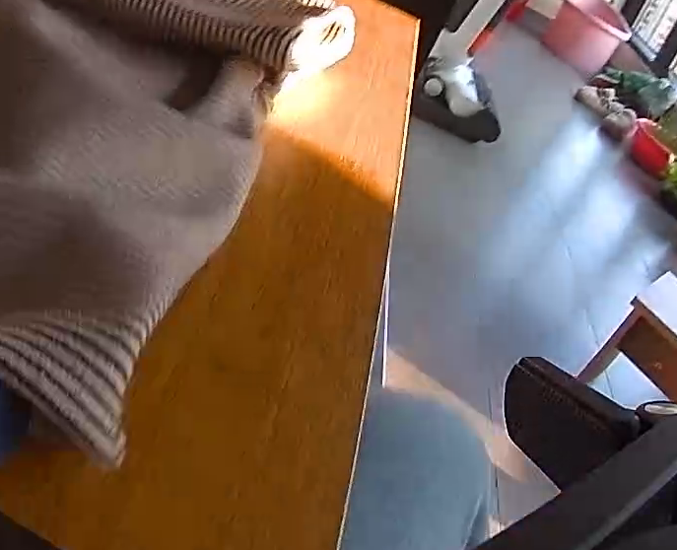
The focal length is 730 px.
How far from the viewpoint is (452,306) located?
1363 millimetres

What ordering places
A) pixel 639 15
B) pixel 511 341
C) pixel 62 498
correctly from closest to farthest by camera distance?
1. pixel 62 498
2. pixel 511 341
3. pixel 639 15

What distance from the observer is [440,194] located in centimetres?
168.3

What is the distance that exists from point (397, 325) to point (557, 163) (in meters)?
1.205

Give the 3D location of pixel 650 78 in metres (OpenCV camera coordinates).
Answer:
(1.473, -0.871, 3.134)

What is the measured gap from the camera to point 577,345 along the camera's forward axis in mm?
1451

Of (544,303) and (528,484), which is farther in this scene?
(544,303)

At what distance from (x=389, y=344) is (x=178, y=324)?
97.5cm

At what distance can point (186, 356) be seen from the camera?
8.90 inches

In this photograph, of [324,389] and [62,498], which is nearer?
[62,498]

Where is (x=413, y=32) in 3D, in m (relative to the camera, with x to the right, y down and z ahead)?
(0.068, -0.210, 0.617)

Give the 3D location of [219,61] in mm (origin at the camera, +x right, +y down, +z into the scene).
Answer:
(-58, -105, 349)

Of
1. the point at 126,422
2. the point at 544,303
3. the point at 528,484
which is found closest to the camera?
the point at 126,422

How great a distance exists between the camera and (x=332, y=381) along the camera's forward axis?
0.806 ft

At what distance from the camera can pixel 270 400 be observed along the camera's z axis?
0.228m

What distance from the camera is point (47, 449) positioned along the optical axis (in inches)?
7.07

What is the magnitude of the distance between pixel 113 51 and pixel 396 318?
96.8 cm

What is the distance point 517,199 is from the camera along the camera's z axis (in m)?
1.863

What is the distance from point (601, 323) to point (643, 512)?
1.587 m

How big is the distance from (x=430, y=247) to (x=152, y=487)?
1.323 meters

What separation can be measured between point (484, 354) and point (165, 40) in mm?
1035

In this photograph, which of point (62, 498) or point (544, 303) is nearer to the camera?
point (62, 498)

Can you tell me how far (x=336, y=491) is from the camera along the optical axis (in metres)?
0.211
